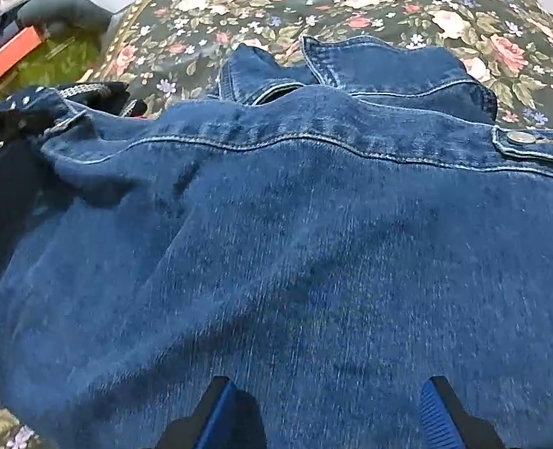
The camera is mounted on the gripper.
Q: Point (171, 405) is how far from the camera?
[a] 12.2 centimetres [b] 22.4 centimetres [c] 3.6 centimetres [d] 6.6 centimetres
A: [a]
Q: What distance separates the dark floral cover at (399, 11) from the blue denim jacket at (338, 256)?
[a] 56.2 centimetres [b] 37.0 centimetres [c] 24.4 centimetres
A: [b]
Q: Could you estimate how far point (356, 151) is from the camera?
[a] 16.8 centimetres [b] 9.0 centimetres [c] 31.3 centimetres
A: [a]
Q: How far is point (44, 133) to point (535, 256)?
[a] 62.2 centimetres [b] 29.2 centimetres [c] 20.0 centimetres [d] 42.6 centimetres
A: [b]
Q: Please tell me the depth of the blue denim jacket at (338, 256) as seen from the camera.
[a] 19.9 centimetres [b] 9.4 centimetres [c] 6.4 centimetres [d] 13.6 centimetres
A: [d]
